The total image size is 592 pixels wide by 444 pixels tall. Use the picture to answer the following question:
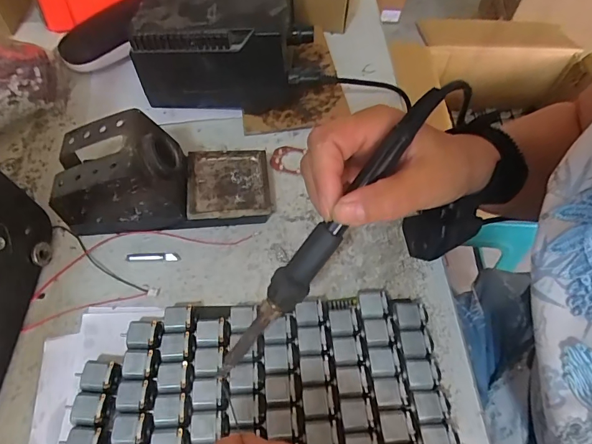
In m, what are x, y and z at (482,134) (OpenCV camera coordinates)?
(0.122, -0.058, 0.282)

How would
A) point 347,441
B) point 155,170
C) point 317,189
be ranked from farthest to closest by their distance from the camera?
point 155,170 > point 347,441 > point 317,189

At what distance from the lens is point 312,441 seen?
0.25m

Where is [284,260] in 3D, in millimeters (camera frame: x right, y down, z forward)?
(-10, 31, 334)

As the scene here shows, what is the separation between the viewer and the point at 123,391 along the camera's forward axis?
25.9 centimetres

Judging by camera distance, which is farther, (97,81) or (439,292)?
(97,81)

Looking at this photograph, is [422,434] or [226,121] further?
[226,121]

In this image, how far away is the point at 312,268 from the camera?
0.23 m

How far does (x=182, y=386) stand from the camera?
0.26m

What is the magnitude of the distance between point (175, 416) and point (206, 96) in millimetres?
282

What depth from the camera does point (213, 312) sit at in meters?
0.31

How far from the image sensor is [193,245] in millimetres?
334

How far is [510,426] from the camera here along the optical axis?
1.184ft

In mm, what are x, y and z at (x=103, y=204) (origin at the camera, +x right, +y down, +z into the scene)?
(-167, -15, 345)

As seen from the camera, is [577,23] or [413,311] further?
[577,23]

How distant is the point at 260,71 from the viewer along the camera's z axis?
1.233 ft

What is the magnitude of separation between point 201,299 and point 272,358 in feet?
0.24

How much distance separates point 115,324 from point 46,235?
100 millimetres

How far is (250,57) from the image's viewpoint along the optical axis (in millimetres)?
359

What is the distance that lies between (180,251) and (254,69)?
17.6 centimetres

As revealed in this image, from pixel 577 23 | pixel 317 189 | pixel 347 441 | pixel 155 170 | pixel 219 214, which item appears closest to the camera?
pixel 317 189

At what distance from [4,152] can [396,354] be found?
386 mm

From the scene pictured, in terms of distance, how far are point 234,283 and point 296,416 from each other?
0.350ft
